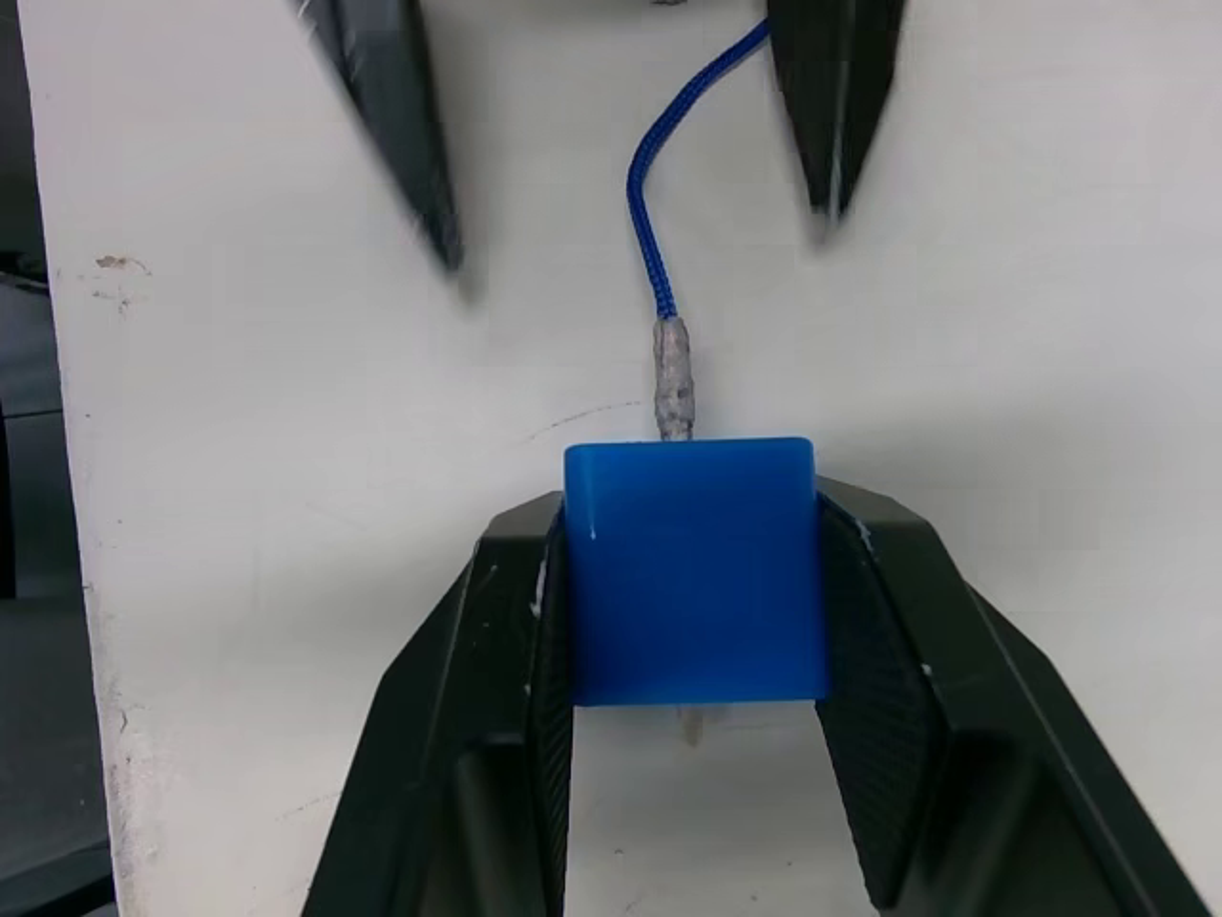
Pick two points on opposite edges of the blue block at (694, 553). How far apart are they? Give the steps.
Actual span ≈ 2.8 cm
Edge pixels: (690, 441), (701, 701)
Span in pixels = sqrt((701 - 690)^2 + (701 - 441)^2) = 260 px
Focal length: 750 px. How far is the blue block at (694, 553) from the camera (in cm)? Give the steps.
Distance from the camera = focal length * actual span / span in pixels = 750 * 2.8 / 260 = 8.1 cm
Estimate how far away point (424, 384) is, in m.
0.112
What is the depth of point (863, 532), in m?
0.075
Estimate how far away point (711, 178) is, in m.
0.119
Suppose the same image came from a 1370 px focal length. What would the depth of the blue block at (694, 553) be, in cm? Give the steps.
Distance from the camera = focal length * actual span / span in pixels = 1370 * 2.8 / 260 = 14.8 cm
